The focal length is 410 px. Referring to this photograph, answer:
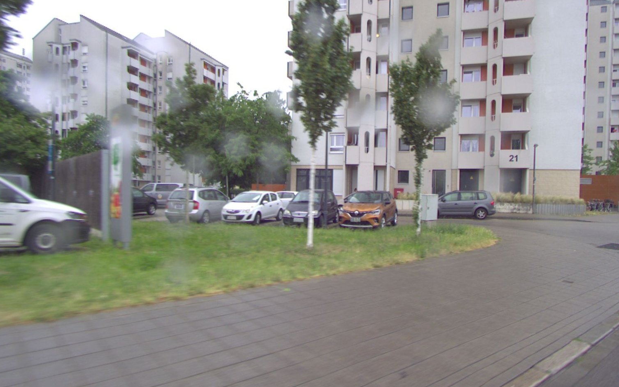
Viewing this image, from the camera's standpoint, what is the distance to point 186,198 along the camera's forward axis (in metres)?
16.1

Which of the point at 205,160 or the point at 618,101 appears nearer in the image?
the point at 205,160

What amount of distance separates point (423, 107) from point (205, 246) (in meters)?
6.52

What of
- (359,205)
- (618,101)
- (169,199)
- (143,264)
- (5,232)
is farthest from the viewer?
(618,101)

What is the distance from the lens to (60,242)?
7961 millimetres

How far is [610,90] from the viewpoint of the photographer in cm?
7350

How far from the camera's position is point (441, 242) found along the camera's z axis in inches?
402

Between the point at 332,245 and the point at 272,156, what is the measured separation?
22204 mm

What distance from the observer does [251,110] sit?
30.0 metres

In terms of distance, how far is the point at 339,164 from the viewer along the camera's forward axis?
31192mm

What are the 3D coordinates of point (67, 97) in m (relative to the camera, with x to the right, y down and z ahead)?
(-39.91, -15.27, 67.71)

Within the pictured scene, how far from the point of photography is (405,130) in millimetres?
11249

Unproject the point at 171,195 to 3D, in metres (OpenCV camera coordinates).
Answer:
(-6.15, 0.09, 18.30)

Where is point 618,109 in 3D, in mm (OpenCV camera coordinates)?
(55506, -14532, 73317)

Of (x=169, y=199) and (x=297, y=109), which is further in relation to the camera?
(x=169, y=199)

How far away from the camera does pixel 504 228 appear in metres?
16.2

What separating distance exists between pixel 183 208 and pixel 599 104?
83205mm

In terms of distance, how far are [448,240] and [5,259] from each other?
936 centimetres

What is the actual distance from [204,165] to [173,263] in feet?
97.6

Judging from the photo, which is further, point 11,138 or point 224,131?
point 224,131

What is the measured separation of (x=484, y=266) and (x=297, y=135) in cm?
2510

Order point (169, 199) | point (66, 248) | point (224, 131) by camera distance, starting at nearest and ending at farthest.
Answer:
point (66, 248) → point (169, 199) → point (224, 131)

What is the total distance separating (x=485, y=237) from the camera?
11.8 m
